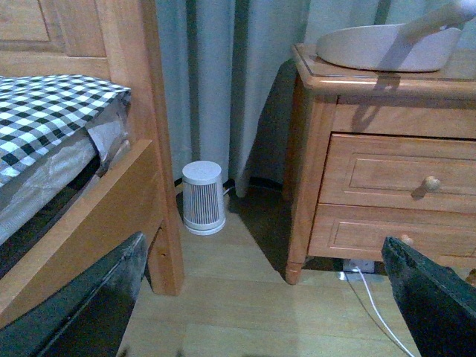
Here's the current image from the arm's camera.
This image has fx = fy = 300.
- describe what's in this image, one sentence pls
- A room corner with a wooden bed frame holding checked fabric on the left, a small white cylindrical item on the floor by a blue-grey wall, and a wooden cabinet with drawers on the right, with dark gripper fingers at the lower edges.
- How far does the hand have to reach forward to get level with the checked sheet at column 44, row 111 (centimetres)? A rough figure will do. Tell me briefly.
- Around 22 centimetres to go.
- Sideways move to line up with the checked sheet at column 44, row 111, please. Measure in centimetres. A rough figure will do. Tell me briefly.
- It comes to 21 centimetres to the left.
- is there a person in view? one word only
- No
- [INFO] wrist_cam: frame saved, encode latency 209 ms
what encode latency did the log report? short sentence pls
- The log reported an encode latency of 209 ms.
